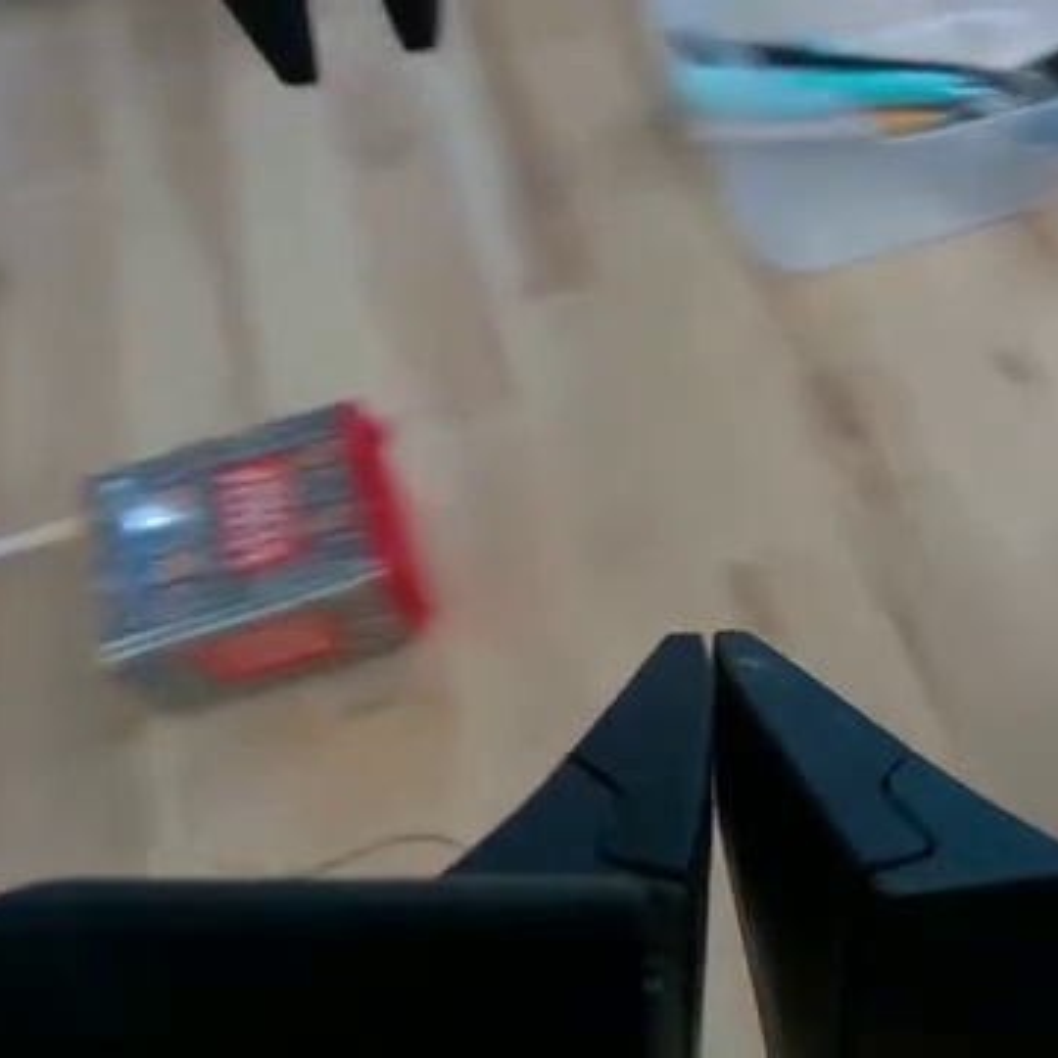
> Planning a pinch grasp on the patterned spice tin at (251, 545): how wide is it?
It measures about 8.0 centimeters.
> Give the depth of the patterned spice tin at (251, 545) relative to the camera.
The depth is 25.9 centimeters.
